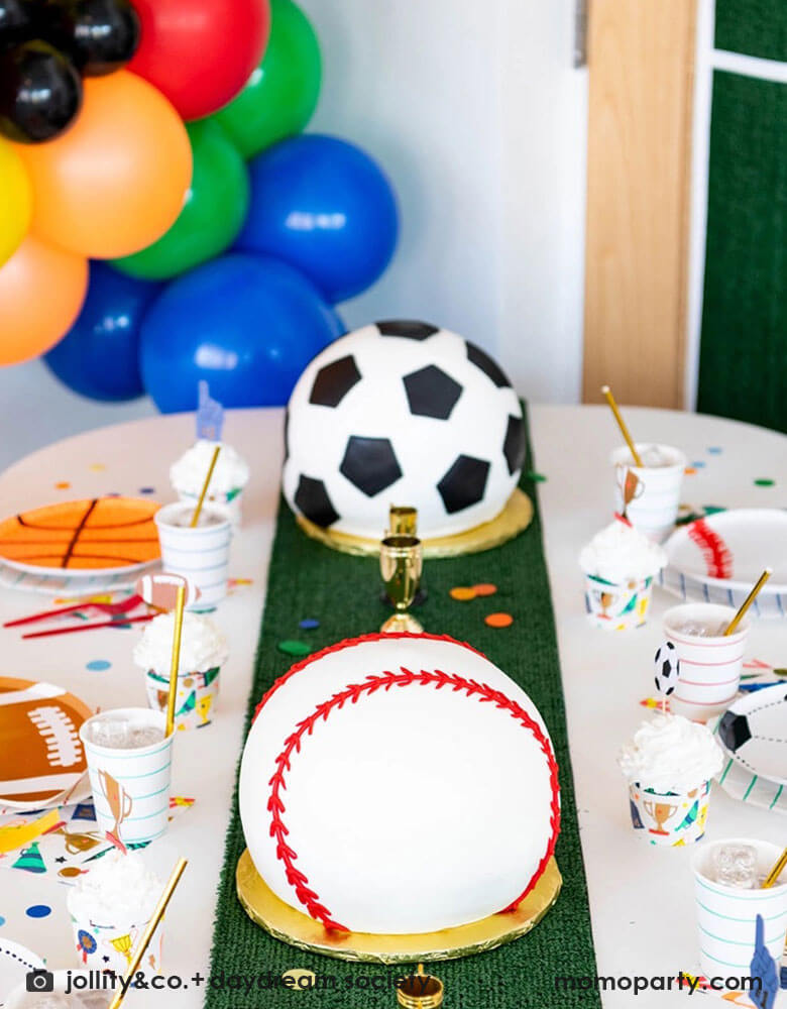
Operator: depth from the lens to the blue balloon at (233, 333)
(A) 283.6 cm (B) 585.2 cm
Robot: (A)
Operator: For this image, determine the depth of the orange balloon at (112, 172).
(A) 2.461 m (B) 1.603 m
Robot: (A)
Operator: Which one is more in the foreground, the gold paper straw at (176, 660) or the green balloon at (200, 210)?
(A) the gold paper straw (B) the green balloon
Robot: (A)
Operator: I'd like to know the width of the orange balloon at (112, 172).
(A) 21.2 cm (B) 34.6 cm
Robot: (A)
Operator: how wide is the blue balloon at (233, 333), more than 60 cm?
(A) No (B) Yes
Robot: (A)
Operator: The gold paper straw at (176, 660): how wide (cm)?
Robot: 0.7 cm
